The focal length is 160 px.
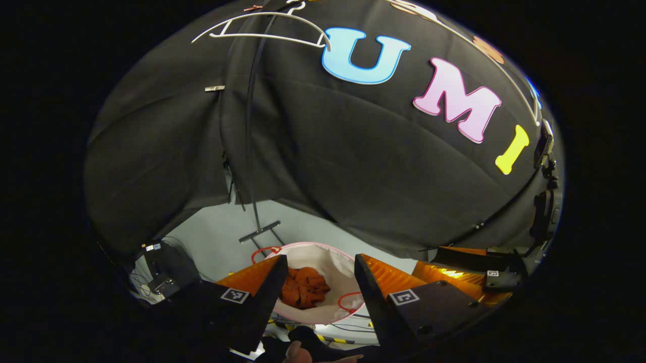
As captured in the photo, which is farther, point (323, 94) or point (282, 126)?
point (282, 126)

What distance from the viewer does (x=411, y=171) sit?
54.4cm

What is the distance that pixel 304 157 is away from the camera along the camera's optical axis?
0.693m

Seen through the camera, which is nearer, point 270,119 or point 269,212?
point 270,119

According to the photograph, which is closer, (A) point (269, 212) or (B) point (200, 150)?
(B) point (200, 150)

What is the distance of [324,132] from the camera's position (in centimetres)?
58.7

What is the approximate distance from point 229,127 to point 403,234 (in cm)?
108.9

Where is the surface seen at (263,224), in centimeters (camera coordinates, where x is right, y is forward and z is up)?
(-35.3, 88.6, -27.2)

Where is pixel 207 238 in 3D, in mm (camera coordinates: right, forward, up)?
(-723, 773, -385)

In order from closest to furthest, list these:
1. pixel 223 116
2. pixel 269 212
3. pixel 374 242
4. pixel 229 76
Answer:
pixel 229 76
pixel 223 116
pixel 374 242
pixel 269 212

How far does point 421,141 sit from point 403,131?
75 millimetres

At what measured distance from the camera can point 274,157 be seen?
76.0 centimetres

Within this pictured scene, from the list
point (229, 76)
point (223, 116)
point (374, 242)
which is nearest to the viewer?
point (229, 76)

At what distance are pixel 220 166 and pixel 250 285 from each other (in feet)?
3.238

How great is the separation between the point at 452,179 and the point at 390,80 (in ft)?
1.516

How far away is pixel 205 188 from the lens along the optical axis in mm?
865

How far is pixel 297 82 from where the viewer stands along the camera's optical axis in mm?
495

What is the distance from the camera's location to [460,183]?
452 millimetres

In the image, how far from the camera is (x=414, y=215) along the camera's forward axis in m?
0.634

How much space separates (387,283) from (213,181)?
1.092 m

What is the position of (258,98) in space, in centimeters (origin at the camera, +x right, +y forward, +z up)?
(-28.6, 58.5, 43.9)

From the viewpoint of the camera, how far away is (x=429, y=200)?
56.4cm

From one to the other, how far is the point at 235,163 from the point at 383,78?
0.859m
